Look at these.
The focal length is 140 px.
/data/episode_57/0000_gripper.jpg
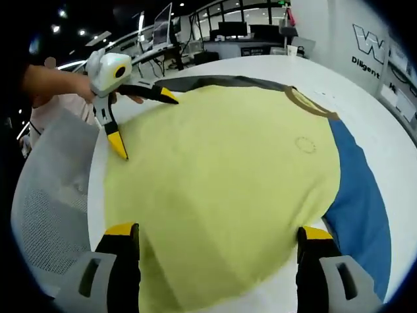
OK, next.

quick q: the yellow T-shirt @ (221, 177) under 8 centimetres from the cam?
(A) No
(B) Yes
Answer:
(A) No
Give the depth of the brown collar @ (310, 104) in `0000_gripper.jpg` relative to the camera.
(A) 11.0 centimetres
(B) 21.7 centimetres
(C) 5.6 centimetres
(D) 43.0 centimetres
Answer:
(B) 21.7 centimetres
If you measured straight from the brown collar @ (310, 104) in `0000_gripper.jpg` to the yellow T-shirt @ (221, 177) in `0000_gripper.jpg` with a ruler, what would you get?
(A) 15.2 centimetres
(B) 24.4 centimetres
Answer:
(B) 24.4 centimetres
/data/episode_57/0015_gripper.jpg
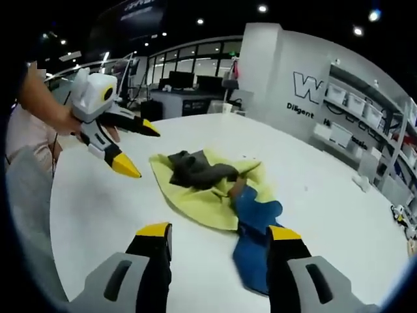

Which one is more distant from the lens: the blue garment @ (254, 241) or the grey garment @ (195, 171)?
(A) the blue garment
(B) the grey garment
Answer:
(B) the grey garment
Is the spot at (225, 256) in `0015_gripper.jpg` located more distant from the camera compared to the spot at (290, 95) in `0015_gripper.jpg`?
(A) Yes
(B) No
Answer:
(B) No
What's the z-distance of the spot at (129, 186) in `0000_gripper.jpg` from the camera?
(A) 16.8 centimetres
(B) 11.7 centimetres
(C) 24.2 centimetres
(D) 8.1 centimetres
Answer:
(A) 16.8 centimetres
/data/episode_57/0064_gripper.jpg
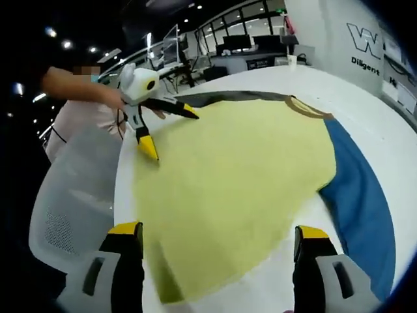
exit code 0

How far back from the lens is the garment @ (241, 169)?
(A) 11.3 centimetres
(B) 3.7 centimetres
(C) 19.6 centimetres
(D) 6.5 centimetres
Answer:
(C) 19.6 centimetres
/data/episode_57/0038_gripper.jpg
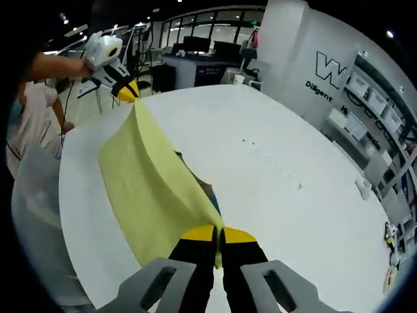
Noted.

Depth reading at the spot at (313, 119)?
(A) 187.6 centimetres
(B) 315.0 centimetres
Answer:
(A) 187.6 centimetres
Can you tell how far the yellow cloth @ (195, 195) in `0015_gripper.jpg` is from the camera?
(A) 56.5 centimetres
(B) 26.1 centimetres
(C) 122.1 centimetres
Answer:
(B) 26.1 centimetres
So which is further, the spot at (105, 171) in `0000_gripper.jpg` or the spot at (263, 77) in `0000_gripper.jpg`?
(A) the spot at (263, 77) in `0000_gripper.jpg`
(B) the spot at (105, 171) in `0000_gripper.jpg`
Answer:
(A) the spot at (263, 77) in `0000_gripper.jpg`
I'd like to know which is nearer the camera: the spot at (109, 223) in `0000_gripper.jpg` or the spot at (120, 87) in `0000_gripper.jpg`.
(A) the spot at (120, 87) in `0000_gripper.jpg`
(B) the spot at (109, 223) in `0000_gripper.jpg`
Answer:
(B) the spot at (109, 223) in `0000_gripper.jpg`
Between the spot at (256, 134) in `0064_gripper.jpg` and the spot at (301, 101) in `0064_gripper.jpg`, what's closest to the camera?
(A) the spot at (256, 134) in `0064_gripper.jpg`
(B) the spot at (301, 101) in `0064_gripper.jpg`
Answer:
(A) the spot at (256, 134) in `0064_gripper.jpg`
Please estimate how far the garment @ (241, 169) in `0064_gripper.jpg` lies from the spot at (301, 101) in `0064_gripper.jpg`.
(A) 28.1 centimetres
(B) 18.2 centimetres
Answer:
(A) 28.1 centimetres
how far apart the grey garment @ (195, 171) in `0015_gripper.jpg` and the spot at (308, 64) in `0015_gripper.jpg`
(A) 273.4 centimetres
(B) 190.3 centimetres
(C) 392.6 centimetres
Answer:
(A) 273.4 centimetres
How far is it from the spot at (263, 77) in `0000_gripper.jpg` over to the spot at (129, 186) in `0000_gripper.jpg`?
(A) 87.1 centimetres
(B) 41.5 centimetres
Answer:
(B) 41.5 centimetres
